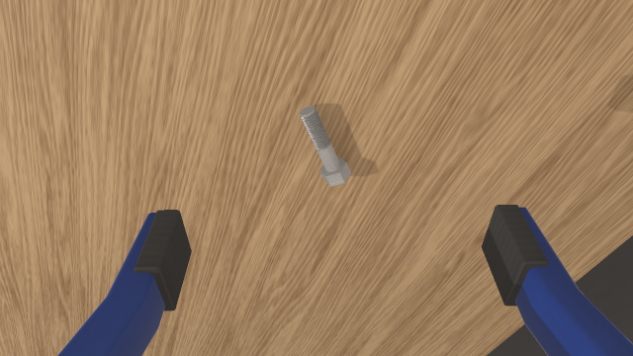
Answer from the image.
Distance between the spot at 16,244 and the spot at 33,228 please
Report lengths in centimetres. -> 2.9 centimetres
Judging from the image, how far is the spot at 266,239 from the bolt near 332,164 in centimetres? -> 9.6 centimetres
From where this photo was taken, how far away is the bolt near 332,164 in centimetres? -> 26.2 centimetres
Estimate how far from the lens the spot at 503,184 is. Report lengths in centimetres. -> 28.2 centimetres
Between the spot at 369,272 and the spot at 601,66, how far is it in centimetres? -> 20.7 centimetres
Estimate the camera's range to the spot at 33,228. Report lengths in centimetres. -> 32.9 centimetres
